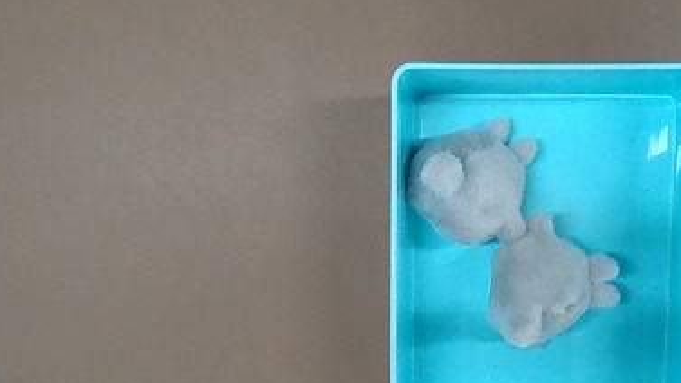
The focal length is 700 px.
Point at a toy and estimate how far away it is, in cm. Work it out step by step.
Position in the image: (466, 176)
Edges: (460, 241), (478, 128)
Apparent size = √((478 - 460)² + (241 - 128)²) = 114 px
Actual size ≈ 9.1 cm
Distance from the camera = focal length × actual size / apparent size = 700 × 9.1 / 114 = 55.9 cm
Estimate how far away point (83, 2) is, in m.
0.60
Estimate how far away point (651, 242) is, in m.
0.60
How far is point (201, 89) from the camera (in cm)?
60.1
